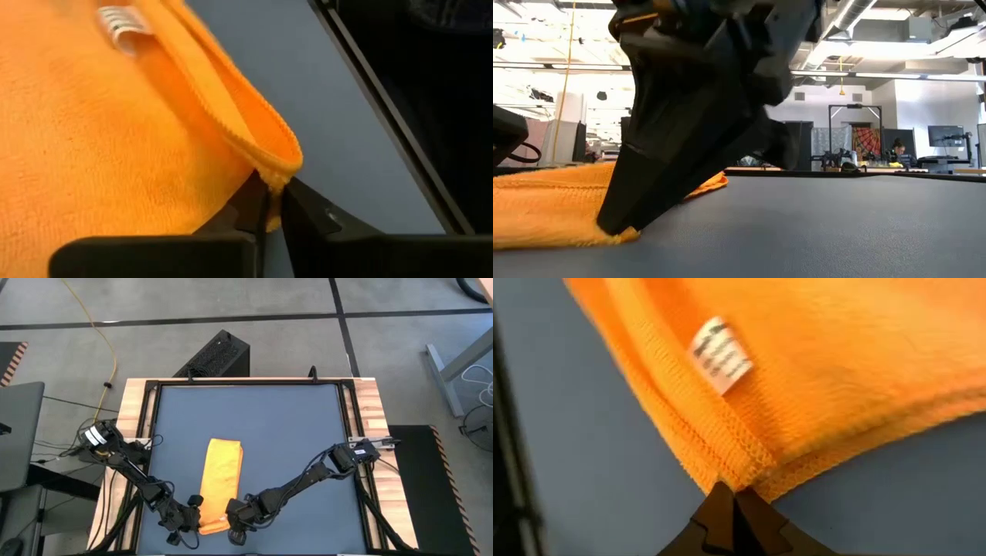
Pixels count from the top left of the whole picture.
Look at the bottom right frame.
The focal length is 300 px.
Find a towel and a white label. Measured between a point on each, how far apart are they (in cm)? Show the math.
Towel: pixel (845, 381), depth ≈ 9.2 cm
White label: pixel (722, 354), depth ≈ 10.4 cm
Gap across the image ≈ 3.9 cm
Depth gap = 10.4 - 9.2 = 1.2 cm
Distance = √(gap across the image² + depth gap²) = √(3.9² + 1.2²) = 4.1 cm
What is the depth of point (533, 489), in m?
0.156
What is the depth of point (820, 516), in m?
0.108
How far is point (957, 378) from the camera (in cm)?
8.1
